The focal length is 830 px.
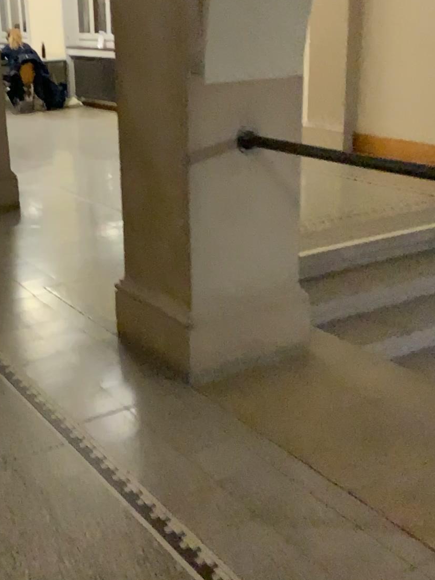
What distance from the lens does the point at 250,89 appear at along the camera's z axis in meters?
3.09

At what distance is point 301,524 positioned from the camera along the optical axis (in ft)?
7.84

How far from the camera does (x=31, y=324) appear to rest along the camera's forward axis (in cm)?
387

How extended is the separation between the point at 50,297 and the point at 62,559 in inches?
84.7

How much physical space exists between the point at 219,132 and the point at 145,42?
44 centimetres

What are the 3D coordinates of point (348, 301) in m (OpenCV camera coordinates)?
(0.74, 0.06, 4.80)

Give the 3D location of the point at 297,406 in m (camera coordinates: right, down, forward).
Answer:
(0.29, 0.43, 3.09)

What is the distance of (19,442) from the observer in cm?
284

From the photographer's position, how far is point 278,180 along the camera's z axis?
130 inches

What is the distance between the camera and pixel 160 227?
3241mm

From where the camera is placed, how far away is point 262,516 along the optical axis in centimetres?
242

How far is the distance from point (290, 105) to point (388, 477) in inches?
57.6

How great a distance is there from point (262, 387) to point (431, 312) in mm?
1976

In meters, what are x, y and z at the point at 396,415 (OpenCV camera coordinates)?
(0.63, 0.44, 3.03)

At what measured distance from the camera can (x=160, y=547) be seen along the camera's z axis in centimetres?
228

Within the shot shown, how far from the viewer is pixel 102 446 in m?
2.81

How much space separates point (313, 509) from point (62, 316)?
1.89 m
